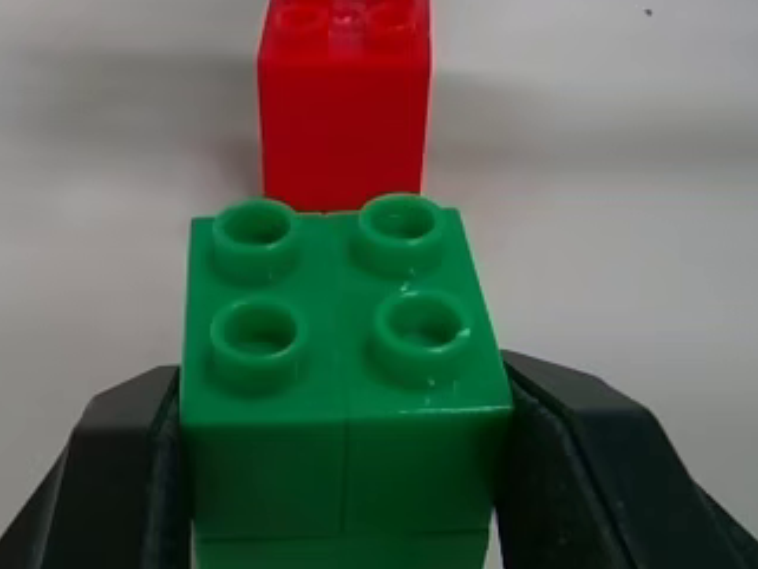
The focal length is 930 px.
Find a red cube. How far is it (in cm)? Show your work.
Location: (343, 53)
Endpoints: (258, 88), (428, 88)
Span in the image = 428 - 258 = 170 px
Physical span ≈ 3.0 cm
Distance = focal length × physical span / span in the image = 930 × 3.0 / 170 = 16.4 cm
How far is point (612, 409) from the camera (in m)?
0.076
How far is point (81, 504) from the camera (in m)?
0.070
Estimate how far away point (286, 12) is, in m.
0.172
